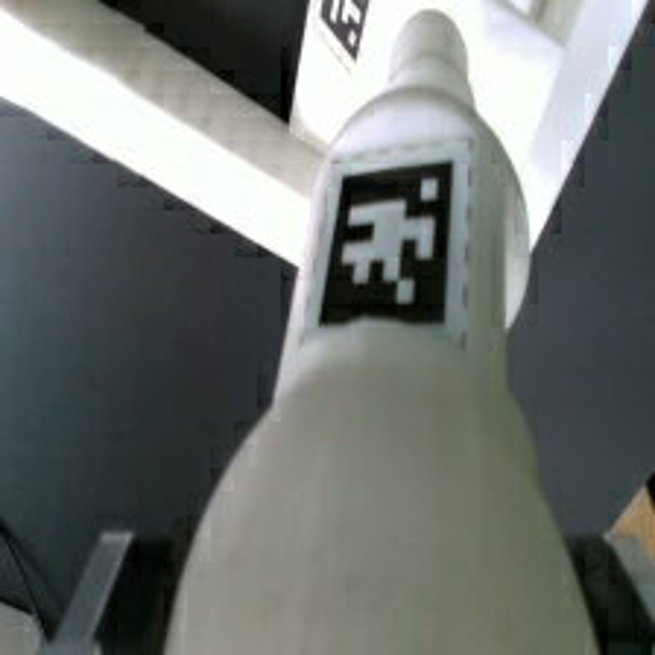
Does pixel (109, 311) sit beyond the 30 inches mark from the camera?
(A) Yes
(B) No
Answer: (B) No
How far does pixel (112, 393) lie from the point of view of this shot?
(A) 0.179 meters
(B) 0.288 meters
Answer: (B) 0.288 meters
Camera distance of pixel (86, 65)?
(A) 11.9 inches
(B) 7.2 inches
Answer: (B) 7.2 inches
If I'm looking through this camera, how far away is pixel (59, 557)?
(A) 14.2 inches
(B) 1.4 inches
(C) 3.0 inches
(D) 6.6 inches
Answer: (A) 14.2 inches
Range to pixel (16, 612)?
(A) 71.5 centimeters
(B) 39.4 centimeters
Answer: (B) 39.4 centimeters
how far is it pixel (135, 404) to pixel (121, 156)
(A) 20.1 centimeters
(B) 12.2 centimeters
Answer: (B) 12.2 centimeters
